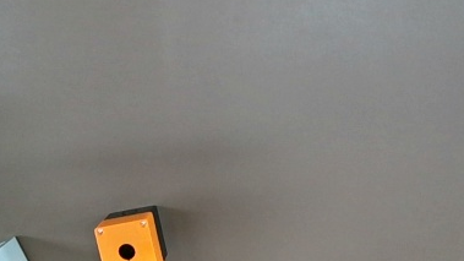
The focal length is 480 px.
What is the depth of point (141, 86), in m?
0.657
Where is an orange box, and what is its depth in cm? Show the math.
Position in the image: (131, 245)
Edges: (99, 252), (163, 238)
Apparent size = √((163 - 99)² + (252 - 238)²) = 66 px
True size ≈ 8.4 cm
Distance from the camera = focal length × true size / apparent size = 480 × 8.4 / 66 = 61.1 cm
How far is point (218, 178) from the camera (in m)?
0.671
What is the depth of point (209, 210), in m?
0.676
